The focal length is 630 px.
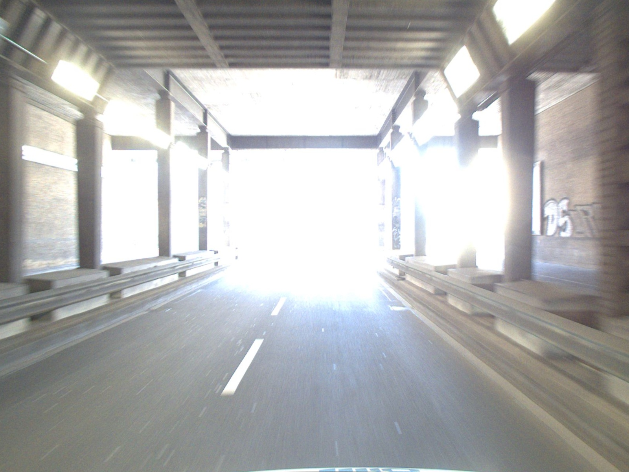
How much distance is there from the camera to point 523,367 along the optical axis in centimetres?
653

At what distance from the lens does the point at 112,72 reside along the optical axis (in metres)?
13.1

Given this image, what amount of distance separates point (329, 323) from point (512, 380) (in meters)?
4.86

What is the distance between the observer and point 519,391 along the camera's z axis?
6.38 meters

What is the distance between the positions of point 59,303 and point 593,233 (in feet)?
56.9

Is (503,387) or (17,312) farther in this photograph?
(17,312)

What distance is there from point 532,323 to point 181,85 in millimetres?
16135

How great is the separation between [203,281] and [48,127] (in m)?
10.1

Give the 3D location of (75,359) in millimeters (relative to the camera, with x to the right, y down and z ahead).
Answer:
(-3085, 1523, 8310)

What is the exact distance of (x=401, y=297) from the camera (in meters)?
15.9

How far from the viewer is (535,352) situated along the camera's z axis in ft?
23.7

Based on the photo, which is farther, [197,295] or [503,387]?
[197,295]

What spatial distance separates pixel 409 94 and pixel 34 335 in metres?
14.6

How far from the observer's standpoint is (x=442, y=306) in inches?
468

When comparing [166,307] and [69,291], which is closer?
[69,291]

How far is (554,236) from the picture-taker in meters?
24.6

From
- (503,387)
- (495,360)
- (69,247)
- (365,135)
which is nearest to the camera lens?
(503,387)

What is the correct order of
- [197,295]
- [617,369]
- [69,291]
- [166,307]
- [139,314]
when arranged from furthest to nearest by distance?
1. [197,295]
2. [166,307]
3. [139,314]
4. [69,291]
5. [617,369]

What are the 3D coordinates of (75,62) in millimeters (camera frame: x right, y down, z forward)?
(-4194, -2902, 11280)

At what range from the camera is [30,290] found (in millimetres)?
10166

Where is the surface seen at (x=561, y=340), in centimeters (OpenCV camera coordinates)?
(253, 102, 642)

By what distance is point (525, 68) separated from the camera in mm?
9393

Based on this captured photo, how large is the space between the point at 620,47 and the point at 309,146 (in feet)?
89.4
